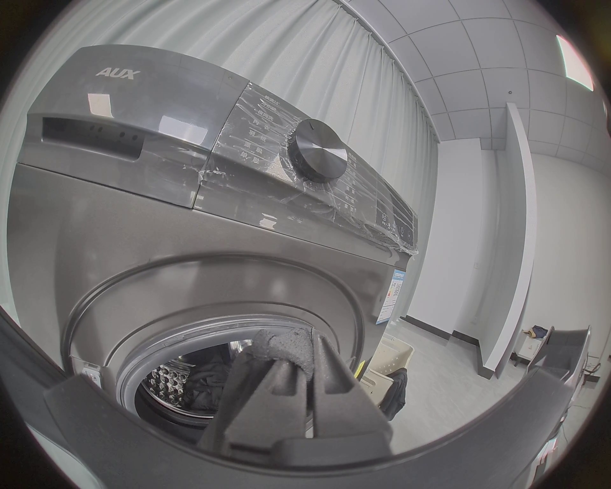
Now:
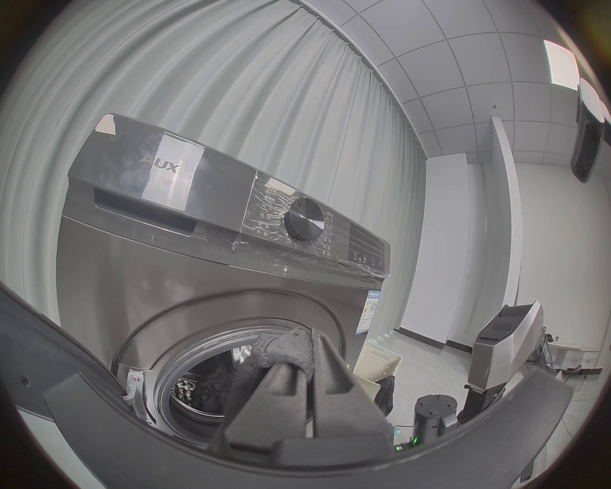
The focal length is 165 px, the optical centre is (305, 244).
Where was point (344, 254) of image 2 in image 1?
[372, 214]
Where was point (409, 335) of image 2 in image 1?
[415, 324]
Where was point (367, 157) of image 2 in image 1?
[379, 133]
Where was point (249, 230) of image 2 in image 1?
[228, 151]
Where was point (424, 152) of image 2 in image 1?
[437, 135]
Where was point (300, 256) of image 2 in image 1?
[311, 206]
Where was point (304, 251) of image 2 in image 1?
[318, 198]
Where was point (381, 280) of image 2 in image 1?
[407, 257]
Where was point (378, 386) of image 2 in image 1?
[390, 380]
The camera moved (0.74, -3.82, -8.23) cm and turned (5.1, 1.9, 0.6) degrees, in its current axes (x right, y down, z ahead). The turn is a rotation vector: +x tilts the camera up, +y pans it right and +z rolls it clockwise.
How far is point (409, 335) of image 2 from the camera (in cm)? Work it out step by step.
In image 1: (415, 324)
Lens distortion: too large to triangulate
Depth by eye ≈ 192.0 cm
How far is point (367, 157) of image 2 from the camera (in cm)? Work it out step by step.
In image 1: (379, 133)
Lens distortion: too large to triangulate
Depth by eye ≈ 120.8 cm
